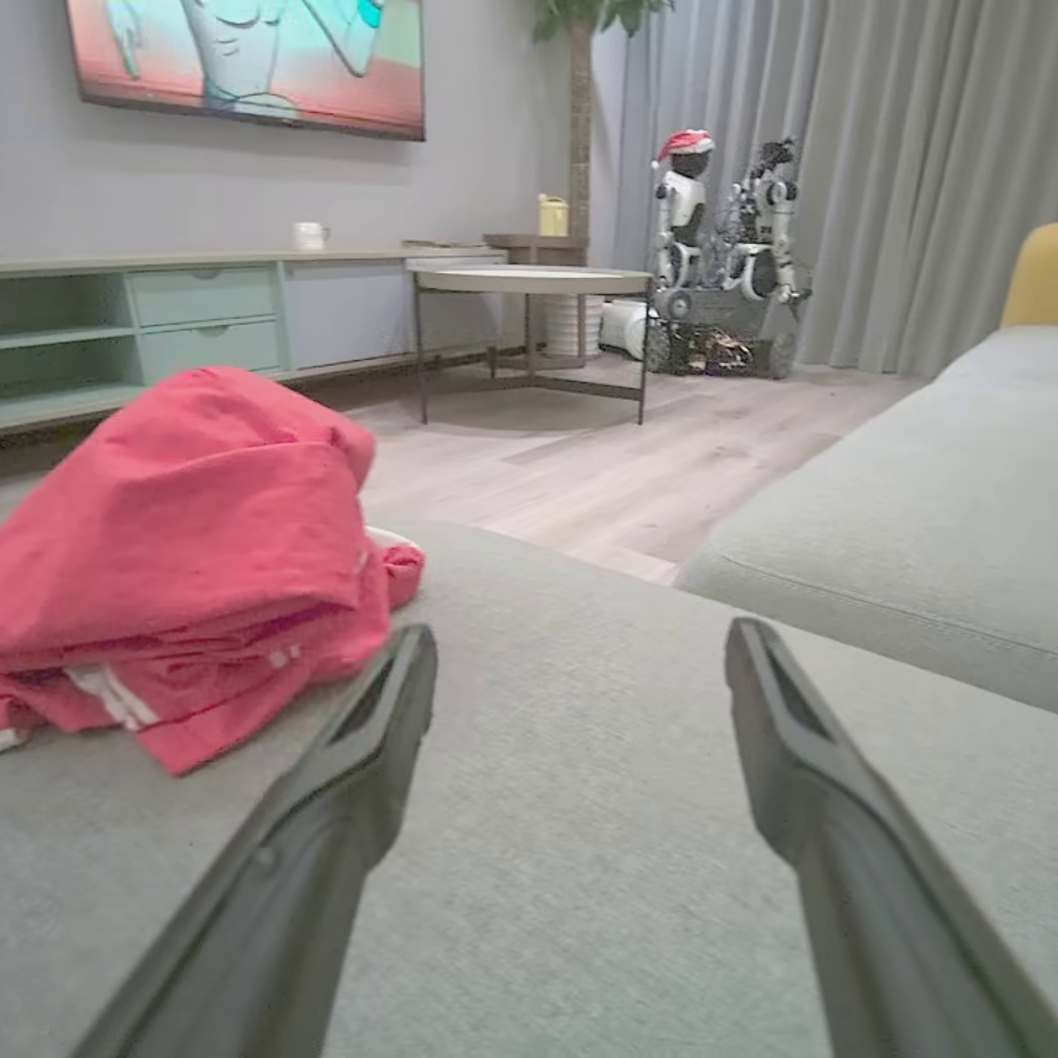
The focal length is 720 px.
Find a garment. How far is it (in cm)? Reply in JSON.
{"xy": [172, 565], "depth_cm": 29.7}
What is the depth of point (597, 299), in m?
3.564
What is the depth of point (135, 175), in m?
2.035
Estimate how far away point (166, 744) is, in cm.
31.3
